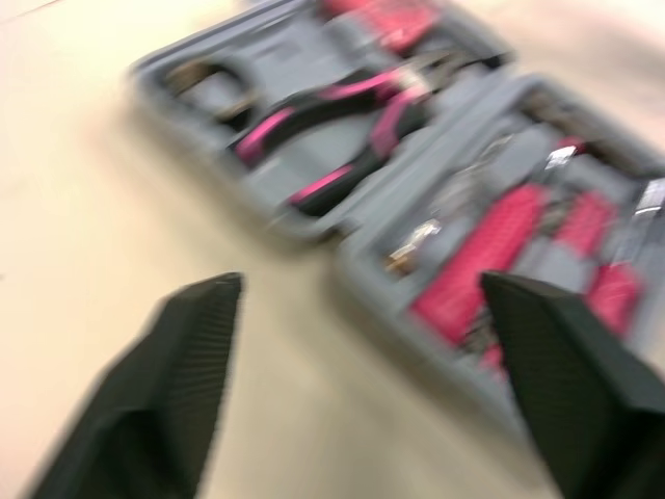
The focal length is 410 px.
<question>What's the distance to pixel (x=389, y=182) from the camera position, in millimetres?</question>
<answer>Approx. 186 millimetres</answer>
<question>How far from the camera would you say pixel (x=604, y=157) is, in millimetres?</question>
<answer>Approx. 223 millimetres</answer>
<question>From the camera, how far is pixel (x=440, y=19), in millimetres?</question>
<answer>Approx. 256 millimetres</answer>
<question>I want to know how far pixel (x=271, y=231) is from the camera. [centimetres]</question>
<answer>Approx. 17.5 centimetres</answer>
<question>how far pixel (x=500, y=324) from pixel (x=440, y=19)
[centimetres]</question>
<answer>Approx. 23.0 centimetres</answer>
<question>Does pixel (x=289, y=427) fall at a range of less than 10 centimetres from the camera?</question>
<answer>No</answer>
